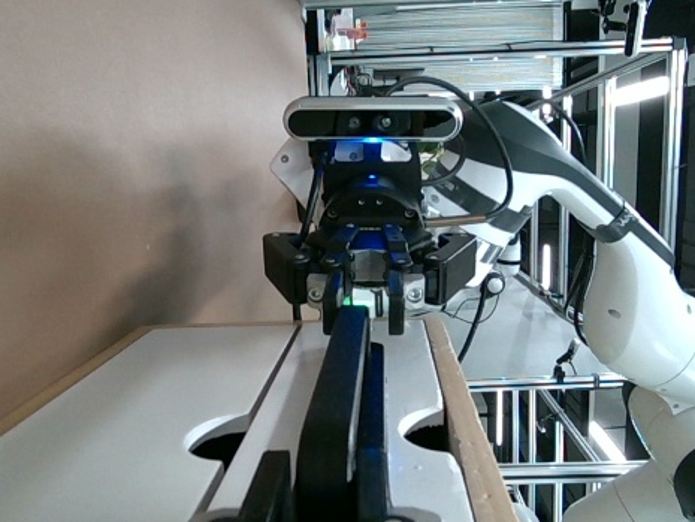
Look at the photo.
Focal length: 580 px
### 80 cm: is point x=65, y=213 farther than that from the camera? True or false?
false

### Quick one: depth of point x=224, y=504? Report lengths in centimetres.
17

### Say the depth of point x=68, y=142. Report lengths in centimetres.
33

